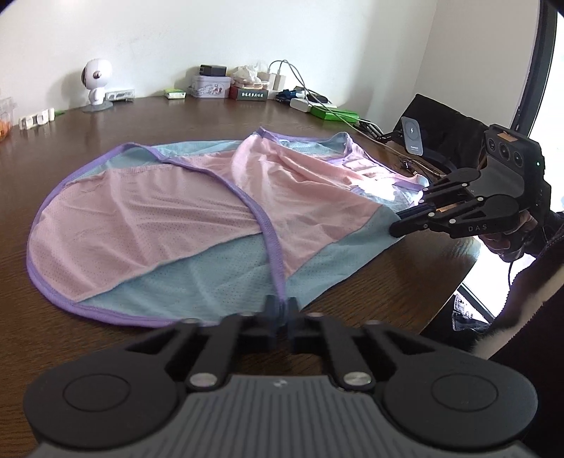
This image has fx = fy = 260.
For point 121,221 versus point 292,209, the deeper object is point 292,209.
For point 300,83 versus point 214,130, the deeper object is point 300,83.
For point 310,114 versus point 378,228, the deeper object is point 310,114.
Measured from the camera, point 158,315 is 149 millimeters away.
